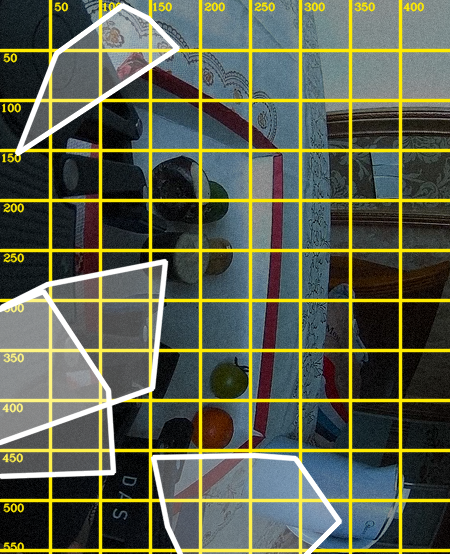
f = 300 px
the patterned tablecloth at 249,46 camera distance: 27 centimetres
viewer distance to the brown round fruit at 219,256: 23 centimetres
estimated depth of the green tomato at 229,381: 26 centimetres
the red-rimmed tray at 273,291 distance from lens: 30 centimetres
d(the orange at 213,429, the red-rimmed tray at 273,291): 14 centimetres
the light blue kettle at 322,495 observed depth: 33 centimetres
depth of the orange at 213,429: 24 centimetres
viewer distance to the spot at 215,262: 23 centimetres
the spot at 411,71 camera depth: 52 centimetres
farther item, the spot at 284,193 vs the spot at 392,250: the spot at 392,250
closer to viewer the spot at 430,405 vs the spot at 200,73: the spot at 200,73
